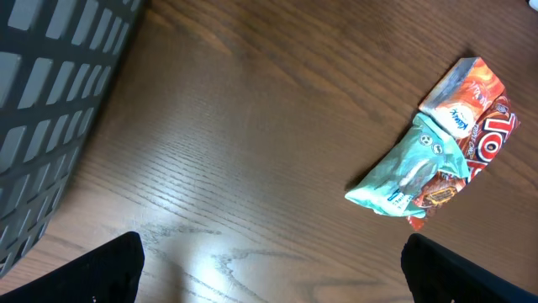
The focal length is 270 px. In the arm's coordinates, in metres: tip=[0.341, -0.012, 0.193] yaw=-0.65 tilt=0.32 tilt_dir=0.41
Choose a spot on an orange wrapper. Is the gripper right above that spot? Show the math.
Orange wrapper: pixel (462, 96)
Spot straight below the gripper: (239, 149)
Gap right in the image ≈ 0.226 m
Gap up in the image ≈ 0.059 m
Image right, in the arm's axes = (cos(yaw), sin(yaw)) = (cos(-0.65), sin(-0.65)) = (0.796, -0.605)
Image up, in the arm's axes = (-sin(yaw), cos(yaw)) = (0.605, 0.796)
Move = gap right * image right + gap up * image up = 0.226 * (0.796, -0.605) + 0.059 * (0.605, 0.796) = (0.216, -0.090) m
Goal = tip + move = (0.341, -0.012) + (0.216, -0.090) = (0.557, -0.102) m
Distance to move = sqrt(0.216^2 + (-0.090)^2) = 0.234 m
Lined up (within 0.02 m)? 0.234 >= 0.02, so no
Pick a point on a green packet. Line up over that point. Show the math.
Green packet: pixel (426, 154)
Spot straight below the gripper: (239, 149)
Gap right in the image ≈ 0.190 m
Gap up in the image ≈ 0.000 m
Image right, in the arm's axes = (cos(yaw), sin(yaw)) = (cos(-0.65), sin(-0.65)) = (0.796, -0.605)
Image up, in the arm's axes = (-sin(yaw), cos(yaw)) = (0.605, 0.796)
Move = gap right * image right + gap up * image up = 0.190 * (0.796, -0.605) + 0.000 * (0.605, 0.796) = (0.151, -0.115) m
Goal = tip + move = (0.341, -0.012) + (0.151, -0.115) = (0.492, -0.127) m
Distance to move = sqrt(0.151^2 + (-0.115)^2) = 0.190 m
Already lined up (within 0.02 m)? 0.190 >= 0.02, so no
